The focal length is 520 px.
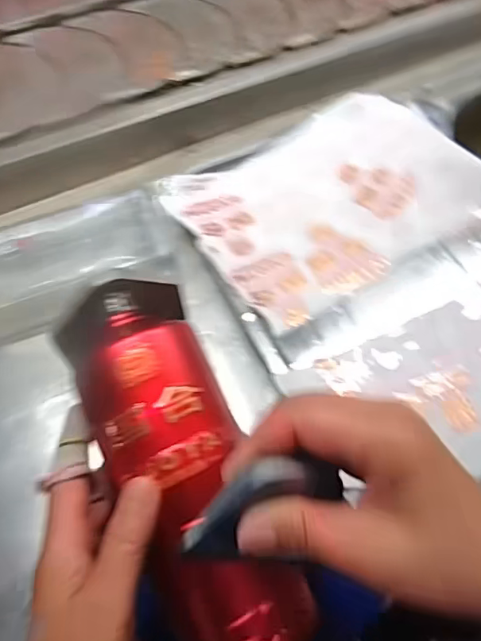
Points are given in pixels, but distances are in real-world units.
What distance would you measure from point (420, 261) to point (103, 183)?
1.149 feet

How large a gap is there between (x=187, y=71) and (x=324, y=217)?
0.796 ft

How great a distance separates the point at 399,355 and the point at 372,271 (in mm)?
86

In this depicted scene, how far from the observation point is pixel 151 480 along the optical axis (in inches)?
11.04

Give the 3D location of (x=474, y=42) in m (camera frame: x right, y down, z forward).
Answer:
(0.315, -0.376, 0.669)

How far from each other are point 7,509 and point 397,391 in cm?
31.0

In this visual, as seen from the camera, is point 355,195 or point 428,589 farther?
point 355,195

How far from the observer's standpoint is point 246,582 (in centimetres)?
28.7

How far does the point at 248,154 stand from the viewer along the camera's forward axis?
21.11 inches

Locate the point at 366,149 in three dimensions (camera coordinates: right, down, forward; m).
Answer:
(0.133, -0.183, 0.537)

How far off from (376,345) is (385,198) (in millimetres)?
162

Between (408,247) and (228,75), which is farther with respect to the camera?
(228,75)

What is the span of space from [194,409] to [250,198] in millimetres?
286

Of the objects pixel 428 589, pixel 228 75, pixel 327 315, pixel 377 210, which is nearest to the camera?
pixel 428 589

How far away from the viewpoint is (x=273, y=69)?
577 millimetres

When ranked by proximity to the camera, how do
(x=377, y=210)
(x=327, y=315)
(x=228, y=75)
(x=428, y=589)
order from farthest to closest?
(x=228, y=75) > (x=377, y=210) > (x=327, y=315) > (x=428, y=589)

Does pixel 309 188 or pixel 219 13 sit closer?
pixel 309 188

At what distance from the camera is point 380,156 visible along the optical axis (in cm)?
53.4

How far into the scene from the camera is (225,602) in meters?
0.286

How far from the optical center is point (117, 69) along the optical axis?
1.855ft

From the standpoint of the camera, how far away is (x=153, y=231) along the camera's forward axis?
0.461m

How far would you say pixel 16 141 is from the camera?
51.9 cm

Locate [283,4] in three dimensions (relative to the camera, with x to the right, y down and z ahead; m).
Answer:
(0.056, -0.414, 0.631)
